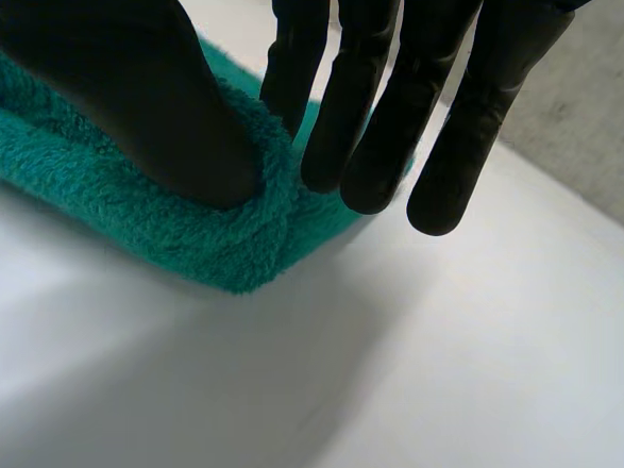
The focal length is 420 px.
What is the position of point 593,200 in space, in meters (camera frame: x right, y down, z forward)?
(0.370, -0.044, 0.549)

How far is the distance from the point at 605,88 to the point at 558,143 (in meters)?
0.080

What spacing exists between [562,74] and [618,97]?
2.70 inches

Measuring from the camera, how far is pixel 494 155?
540 mm

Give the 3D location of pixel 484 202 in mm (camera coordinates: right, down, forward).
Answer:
(173, -32, 421)

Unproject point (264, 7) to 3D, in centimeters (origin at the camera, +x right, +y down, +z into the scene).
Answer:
(-7.1, -33.5, 60.9)

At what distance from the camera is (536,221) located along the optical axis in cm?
43.3

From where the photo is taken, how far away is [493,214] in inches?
16.08

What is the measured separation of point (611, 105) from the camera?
1.682 feet

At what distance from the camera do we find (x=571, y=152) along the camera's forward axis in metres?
0.549

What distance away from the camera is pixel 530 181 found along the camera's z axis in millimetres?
523

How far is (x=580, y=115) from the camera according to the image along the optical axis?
20.98 inches

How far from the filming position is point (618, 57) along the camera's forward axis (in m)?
0.497

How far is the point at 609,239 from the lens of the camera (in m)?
0.475
